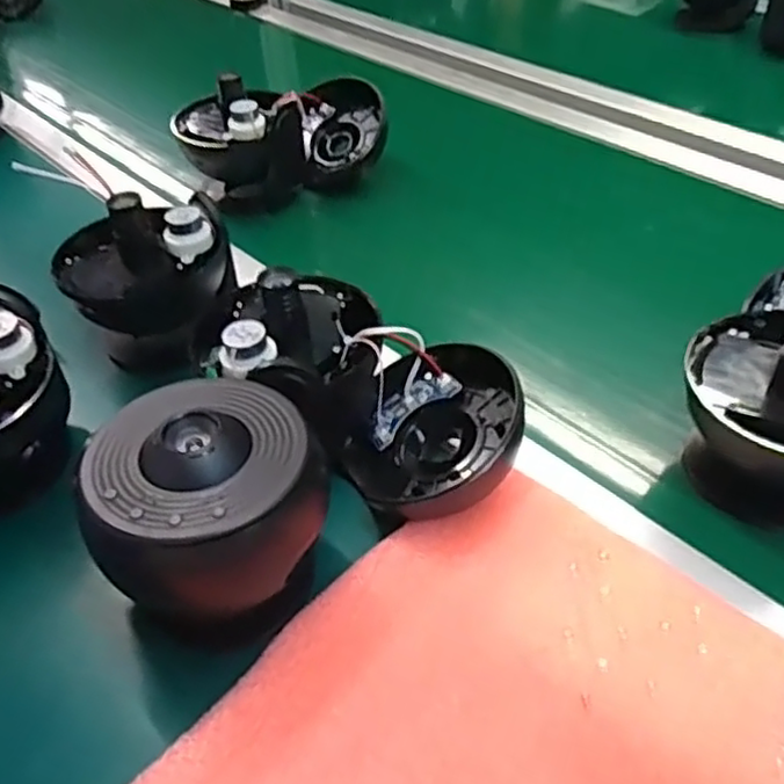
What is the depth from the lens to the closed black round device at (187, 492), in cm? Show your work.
Edges: (203, 378), (203, 631)
Physical size across the view ~ 12.4 cm
Apparent size = 631 - 378 = 253 px
Focal length ~ 740 px
Distance from the camera = focal length * physical size / apparent size = 740 * 12.4 / 253 = 36.3 cm
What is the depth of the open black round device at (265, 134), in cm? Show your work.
Edges: (171, 134), (387, 134)
Physical size across the view ~ 21.0 cm
Apparent size = 387 - 171 = 216 px
Distance from the camera = focal length * physical size / apparent size = 740 * 21.0 / 216 = 71.9 cm
